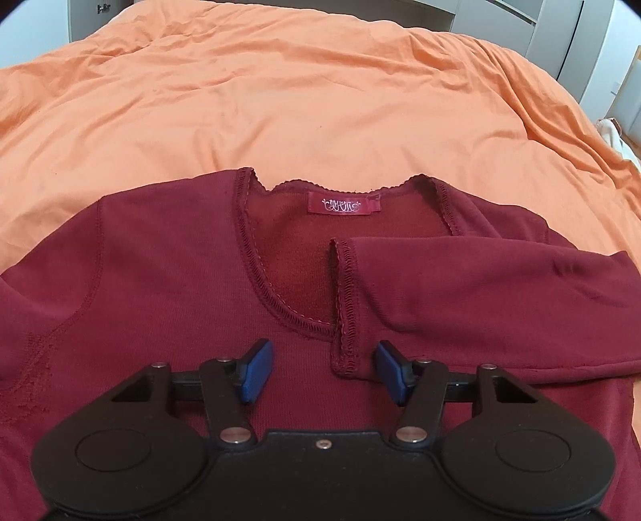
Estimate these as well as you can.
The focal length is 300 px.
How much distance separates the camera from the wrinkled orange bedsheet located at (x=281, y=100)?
Approximately 336 millimetres
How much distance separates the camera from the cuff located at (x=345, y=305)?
Approximately 166 millimetres
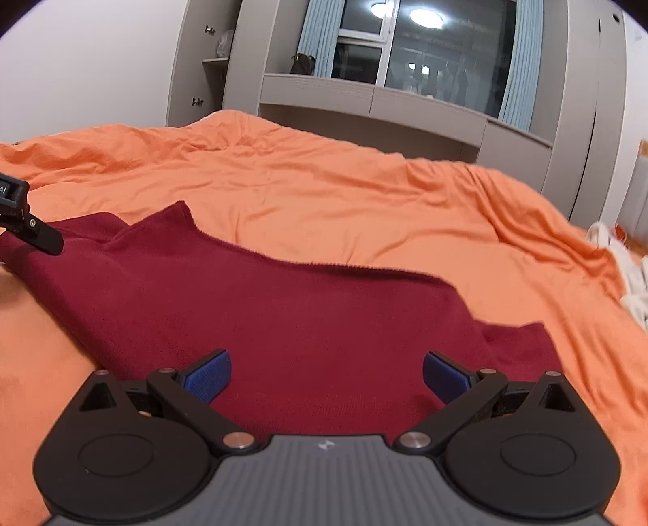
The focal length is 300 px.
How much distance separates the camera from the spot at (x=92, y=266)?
Approximately 202 millimetres
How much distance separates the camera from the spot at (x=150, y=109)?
Approximately 1430 millimetres
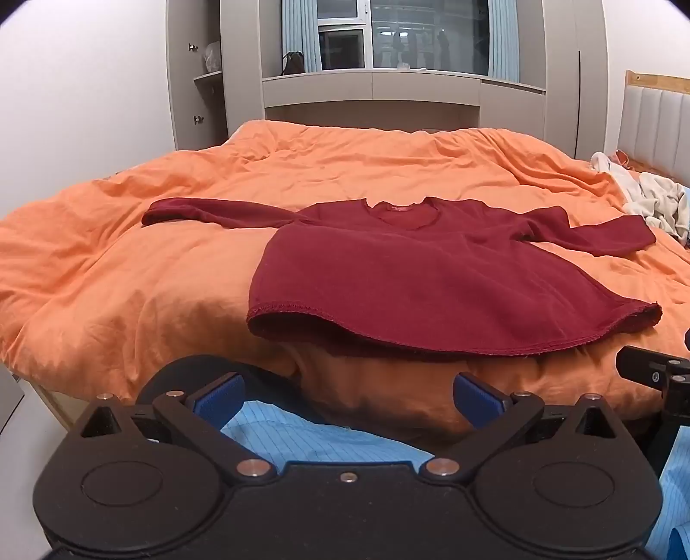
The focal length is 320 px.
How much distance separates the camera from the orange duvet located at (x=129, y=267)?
Approximately 401 millimetres
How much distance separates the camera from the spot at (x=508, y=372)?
Approximately 225 millimetres
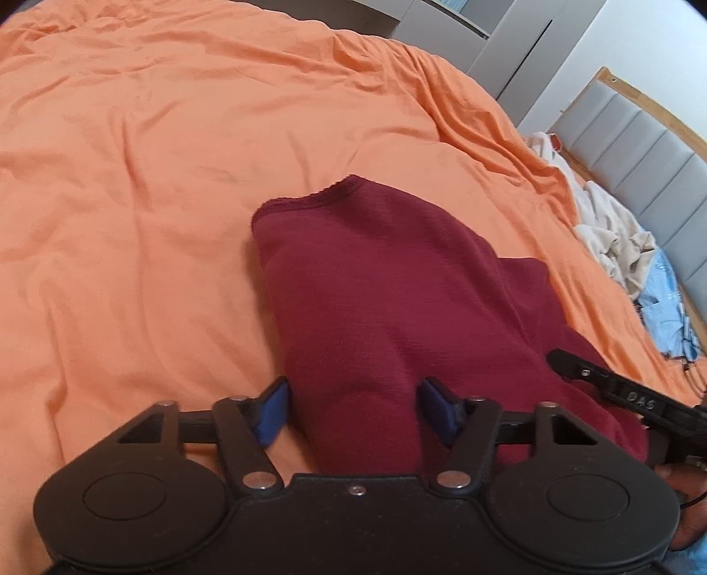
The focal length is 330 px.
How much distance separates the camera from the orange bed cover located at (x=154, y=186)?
Approximately 214 millimetres
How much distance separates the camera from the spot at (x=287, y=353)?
Approximately 158 millimetres
